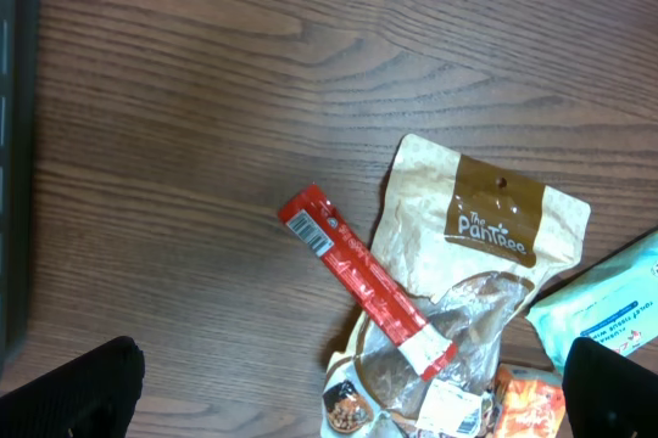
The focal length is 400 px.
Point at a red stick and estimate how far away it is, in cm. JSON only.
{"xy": [364, 286], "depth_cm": 27.0}
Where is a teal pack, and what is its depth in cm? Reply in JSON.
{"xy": [625, 298], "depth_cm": 29.3}
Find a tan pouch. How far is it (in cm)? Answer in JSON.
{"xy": [491, 237], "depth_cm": 26.6}
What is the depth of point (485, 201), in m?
0.270
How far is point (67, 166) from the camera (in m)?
0.248
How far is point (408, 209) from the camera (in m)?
0.262
